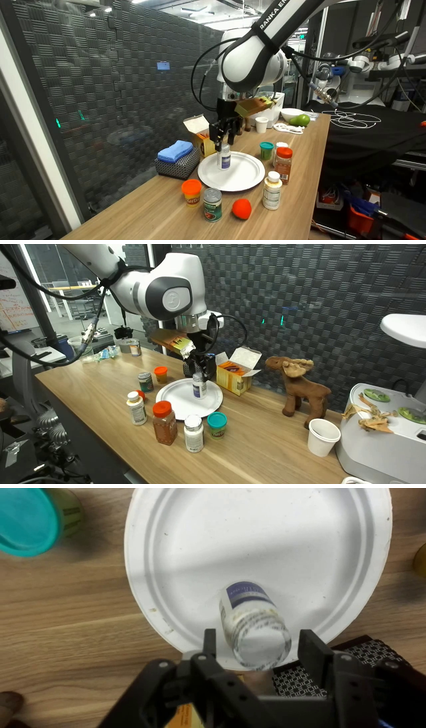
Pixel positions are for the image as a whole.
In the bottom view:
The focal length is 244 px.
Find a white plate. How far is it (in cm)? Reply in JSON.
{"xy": [259, 548], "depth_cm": 21.8}
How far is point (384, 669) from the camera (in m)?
0.113
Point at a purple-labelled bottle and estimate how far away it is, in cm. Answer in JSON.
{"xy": [247, 613], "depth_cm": 16.5}
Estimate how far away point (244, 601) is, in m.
0.178
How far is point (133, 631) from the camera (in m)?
0.251
